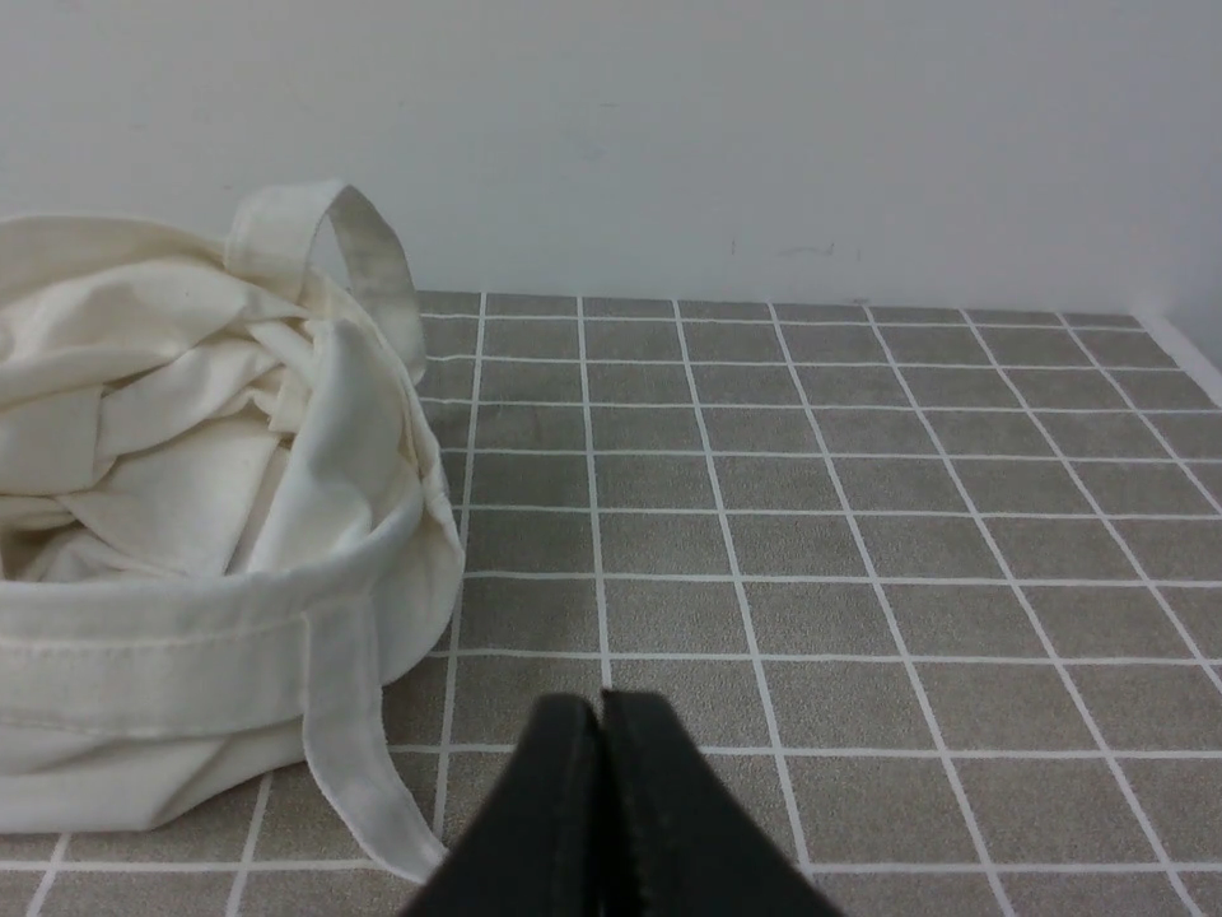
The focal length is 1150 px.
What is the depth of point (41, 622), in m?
0.247
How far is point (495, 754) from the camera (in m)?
0.332
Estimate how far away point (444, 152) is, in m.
0.564
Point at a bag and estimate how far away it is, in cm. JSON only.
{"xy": [68, 510], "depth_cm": 35.6}
